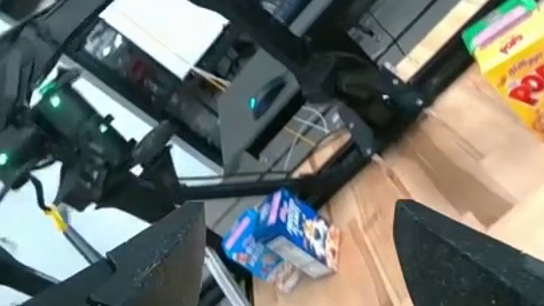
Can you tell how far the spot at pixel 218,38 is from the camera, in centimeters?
Roughly 327.2 centimeters from the viewpoint.
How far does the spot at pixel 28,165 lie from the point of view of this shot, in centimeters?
Depth: 48.6 centimeters.
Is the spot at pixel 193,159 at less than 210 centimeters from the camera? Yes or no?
No
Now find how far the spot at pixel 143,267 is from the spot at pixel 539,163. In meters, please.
Roughly 0.494 meters.
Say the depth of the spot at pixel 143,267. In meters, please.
About 0.070 meters from the camera.
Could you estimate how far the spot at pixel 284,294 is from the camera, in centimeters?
67.8 centimeters from the camera.
